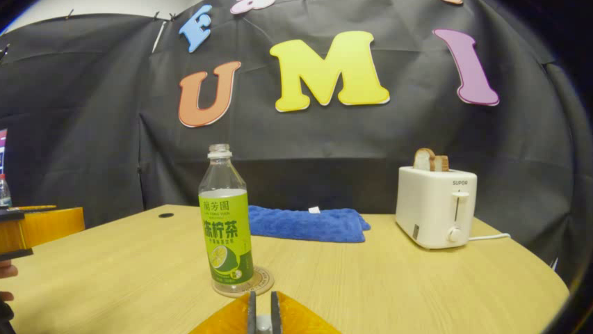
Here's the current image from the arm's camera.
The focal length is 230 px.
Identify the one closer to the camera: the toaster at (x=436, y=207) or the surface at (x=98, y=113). the toaster at (x=436, y=207)
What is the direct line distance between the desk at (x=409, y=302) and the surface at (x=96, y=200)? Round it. 120 cm
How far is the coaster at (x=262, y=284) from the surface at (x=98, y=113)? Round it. 119 cm
